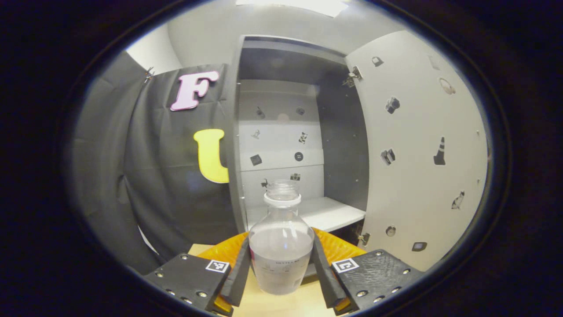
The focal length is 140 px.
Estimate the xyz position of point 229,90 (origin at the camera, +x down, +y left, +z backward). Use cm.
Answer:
(-17.7, 11.0, -25.6)

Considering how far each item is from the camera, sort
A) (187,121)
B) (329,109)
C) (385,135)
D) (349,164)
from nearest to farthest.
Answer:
(385,135)
(349,164)
(329,109)
(187,121)

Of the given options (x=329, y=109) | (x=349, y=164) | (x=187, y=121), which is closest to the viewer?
(x=349, y=164)

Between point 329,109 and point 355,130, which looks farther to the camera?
point 329,109

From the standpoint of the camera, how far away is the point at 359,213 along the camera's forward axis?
1.303 feet

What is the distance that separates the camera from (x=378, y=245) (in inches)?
11.47

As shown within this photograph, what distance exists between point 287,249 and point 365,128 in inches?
17.12

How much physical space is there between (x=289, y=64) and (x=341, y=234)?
84.1 cm

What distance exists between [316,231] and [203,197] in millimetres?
723

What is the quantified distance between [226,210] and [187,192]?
0.25 metres

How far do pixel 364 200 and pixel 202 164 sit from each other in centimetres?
76.5

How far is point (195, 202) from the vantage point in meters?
0.65

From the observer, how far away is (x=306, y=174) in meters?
0.64

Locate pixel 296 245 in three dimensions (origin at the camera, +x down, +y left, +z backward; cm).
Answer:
(7.9, -1.4, -9.7)

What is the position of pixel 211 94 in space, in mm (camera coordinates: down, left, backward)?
(-488, 438, -728)

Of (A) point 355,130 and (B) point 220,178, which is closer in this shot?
(A) point 355,130

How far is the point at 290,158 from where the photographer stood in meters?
0.62

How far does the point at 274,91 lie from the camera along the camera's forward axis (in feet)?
1.99

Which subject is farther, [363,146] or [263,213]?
[263,213]

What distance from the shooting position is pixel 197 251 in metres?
0.58

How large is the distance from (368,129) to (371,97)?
119 mm

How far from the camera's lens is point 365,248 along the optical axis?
341mm

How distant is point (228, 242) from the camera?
106 millimetres
